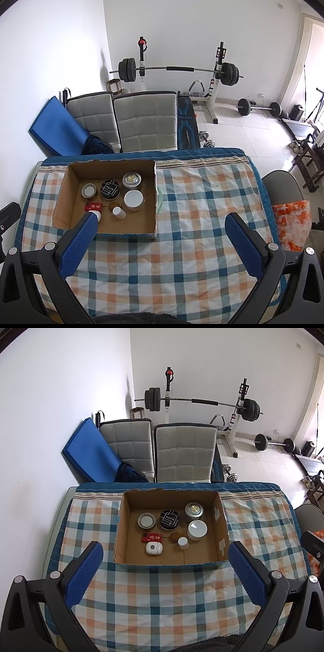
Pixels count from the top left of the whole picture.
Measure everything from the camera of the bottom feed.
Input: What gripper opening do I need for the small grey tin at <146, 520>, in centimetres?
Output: 6.5 centimetres.
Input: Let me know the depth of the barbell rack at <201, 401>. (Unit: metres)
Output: 1.578 metres.
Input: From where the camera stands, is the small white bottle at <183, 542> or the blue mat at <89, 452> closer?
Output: The small white bottle.
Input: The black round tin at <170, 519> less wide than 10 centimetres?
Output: Yes.
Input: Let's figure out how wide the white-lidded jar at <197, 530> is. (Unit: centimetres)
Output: 7.5 centimetres.
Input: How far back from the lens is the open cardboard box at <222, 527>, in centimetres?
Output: 47.2 centimetres.
